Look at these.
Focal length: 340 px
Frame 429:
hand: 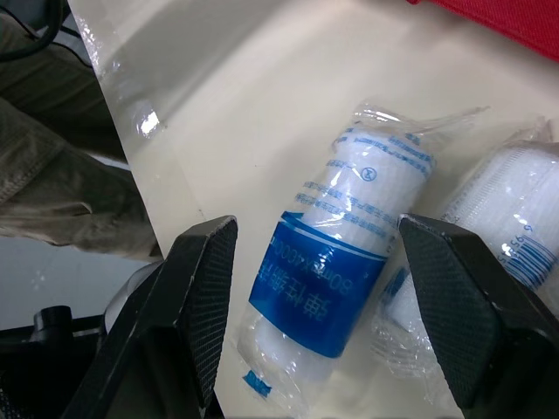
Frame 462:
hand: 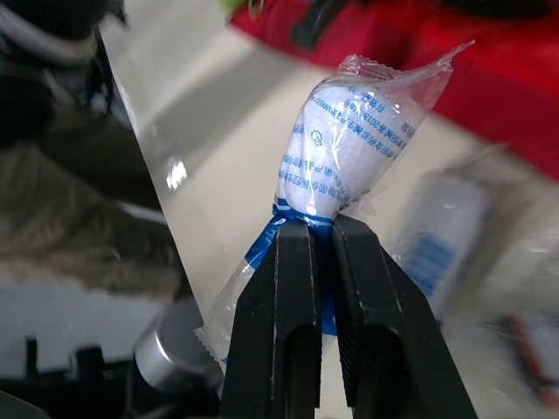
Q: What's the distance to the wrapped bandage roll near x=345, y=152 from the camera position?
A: 8.8 cm.
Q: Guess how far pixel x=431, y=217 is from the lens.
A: 14.0 cm.
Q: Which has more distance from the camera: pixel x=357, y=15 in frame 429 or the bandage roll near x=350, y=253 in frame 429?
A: Pixel x=357, y=15 in frame 429.
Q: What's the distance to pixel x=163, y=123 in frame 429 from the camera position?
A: 19.7 cm.
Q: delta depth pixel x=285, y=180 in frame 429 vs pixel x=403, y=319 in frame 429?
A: 4.7 cm.
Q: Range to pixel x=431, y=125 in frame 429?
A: 12.5 cm.
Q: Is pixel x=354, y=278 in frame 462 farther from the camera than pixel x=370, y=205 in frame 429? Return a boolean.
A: False
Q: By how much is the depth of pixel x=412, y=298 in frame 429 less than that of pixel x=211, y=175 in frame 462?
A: 14.3 cm.
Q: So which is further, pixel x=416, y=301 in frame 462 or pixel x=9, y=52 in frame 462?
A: Pixel x=9, y=52 in frame 462.
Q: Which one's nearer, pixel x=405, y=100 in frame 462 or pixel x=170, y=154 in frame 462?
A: Pixel x=405, y=100 in frame 462.
